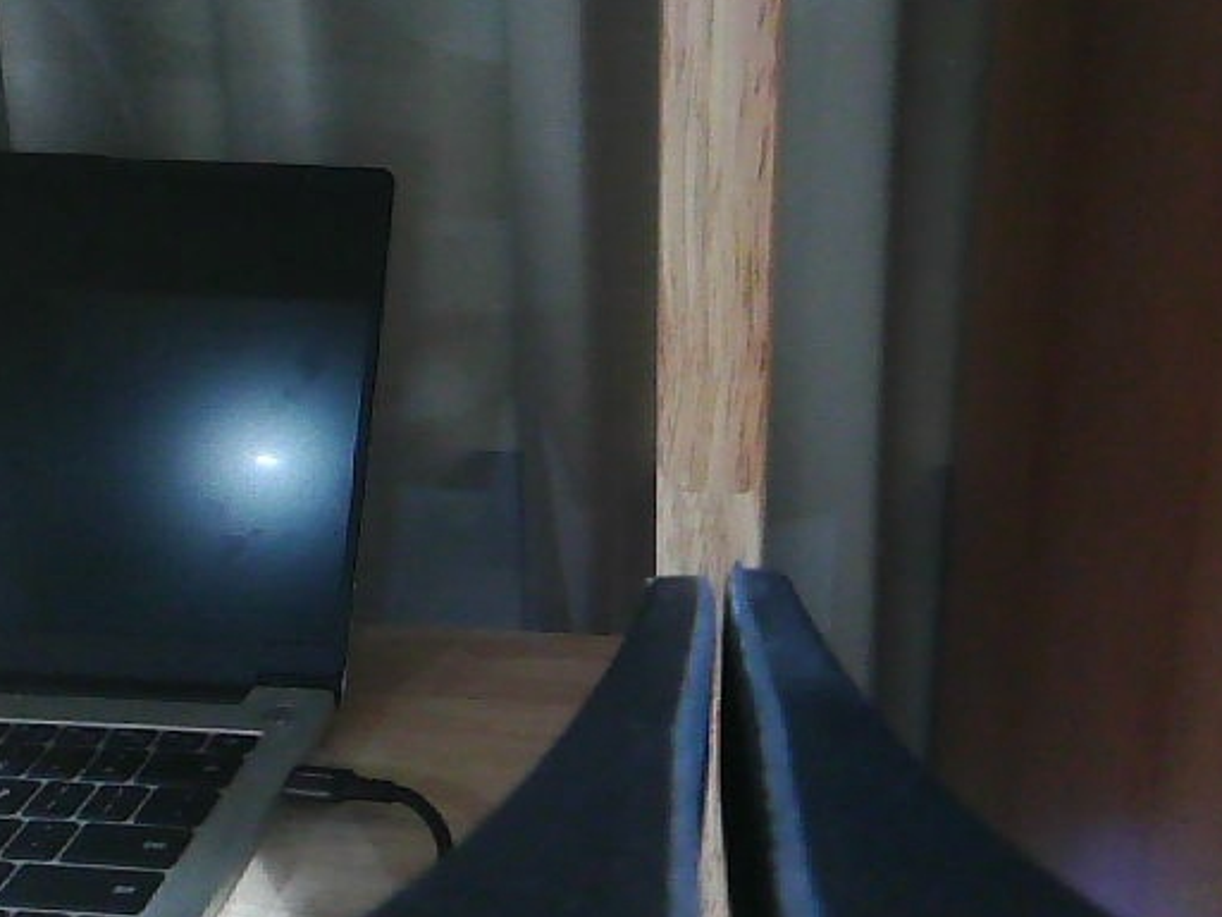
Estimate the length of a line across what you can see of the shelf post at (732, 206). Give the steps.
True size ≈ 2.0 cm
Edge pixels: (661, 203), (773, 208)
Size in pixels = sqrt((773 - 661)^2 + (208 - 203)^2) = 112 px
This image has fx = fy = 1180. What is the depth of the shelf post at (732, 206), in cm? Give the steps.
Depth = focal length * true size / size in pixels = 1180 * 2.0 / 112 = 21.1 cm
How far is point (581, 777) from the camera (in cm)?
7.9
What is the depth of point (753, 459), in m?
0.216
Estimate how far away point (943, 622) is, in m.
0.686
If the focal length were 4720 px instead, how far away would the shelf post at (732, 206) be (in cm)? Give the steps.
Depth = focal length * true size / size in pixels = 4720 * 2.0 / 112 = 84.3 cm
